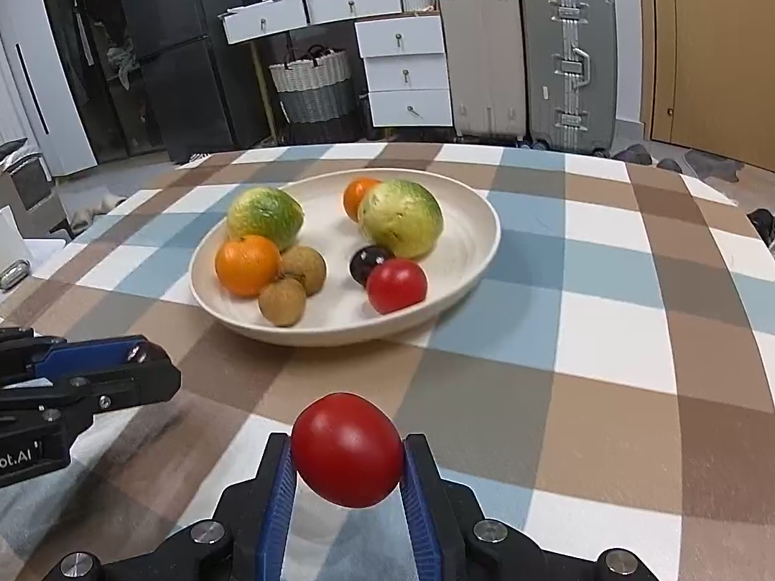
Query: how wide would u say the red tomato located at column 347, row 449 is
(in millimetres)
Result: Approx. 31 millimetres
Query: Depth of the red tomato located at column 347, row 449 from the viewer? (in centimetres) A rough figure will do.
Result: Approx. 11 centimetres
